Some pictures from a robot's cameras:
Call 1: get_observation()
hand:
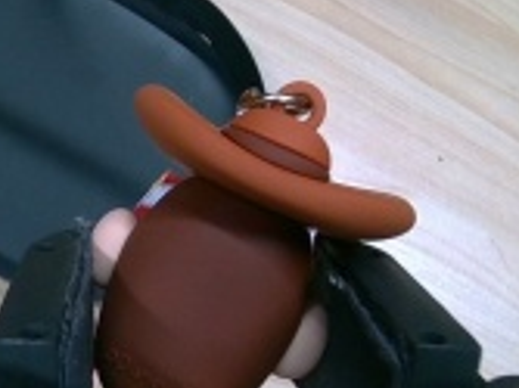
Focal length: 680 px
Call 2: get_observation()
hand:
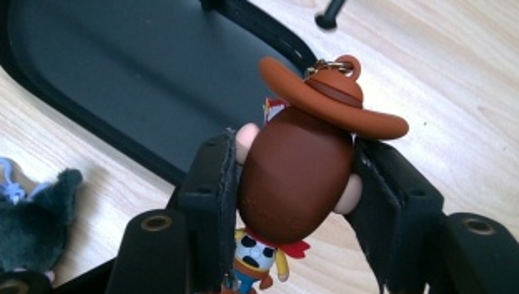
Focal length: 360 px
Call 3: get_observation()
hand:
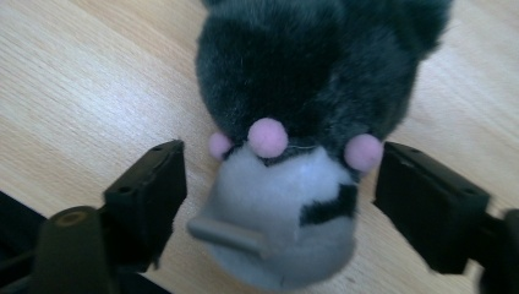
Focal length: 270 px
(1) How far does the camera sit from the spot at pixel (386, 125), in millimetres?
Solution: 68
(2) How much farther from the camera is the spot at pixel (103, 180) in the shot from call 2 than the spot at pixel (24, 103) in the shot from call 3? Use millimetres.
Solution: 187
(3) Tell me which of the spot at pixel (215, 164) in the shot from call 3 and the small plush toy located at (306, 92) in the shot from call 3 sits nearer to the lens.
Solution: small plush toy located at (306, 92) in the shot from call 3
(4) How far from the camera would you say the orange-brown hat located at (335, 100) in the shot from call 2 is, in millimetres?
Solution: 90
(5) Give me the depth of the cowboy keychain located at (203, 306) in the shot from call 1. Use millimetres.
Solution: 91
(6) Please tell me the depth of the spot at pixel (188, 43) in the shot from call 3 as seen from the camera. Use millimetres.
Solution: 114
